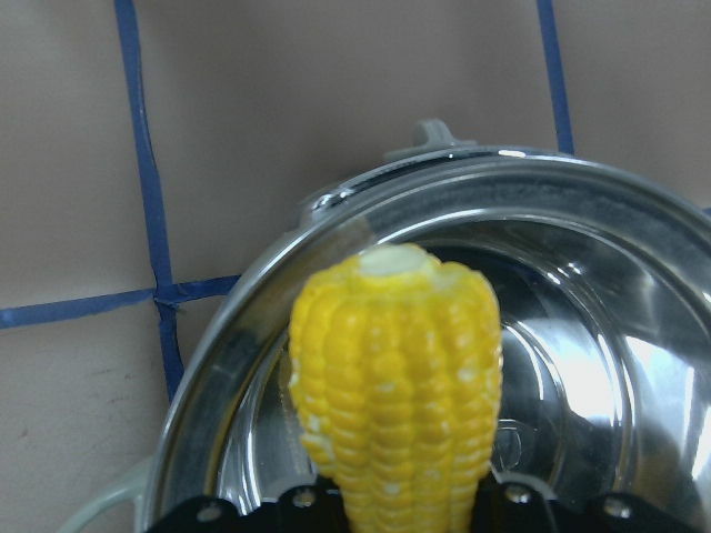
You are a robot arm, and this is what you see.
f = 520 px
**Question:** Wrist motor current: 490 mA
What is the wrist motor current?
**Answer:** The wrist motor current is 490 mA.

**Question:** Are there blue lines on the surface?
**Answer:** Yes, blue lines cross the surface.

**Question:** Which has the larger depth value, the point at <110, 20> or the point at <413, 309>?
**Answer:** point at <110, 20>

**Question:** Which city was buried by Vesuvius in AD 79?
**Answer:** Pompeii.

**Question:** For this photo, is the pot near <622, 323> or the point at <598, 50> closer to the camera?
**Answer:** pot near <622, 323>

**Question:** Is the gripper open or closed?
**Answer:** Closed on an object.

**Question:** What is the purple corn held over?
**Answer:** The corn is yellow; a metal pot.

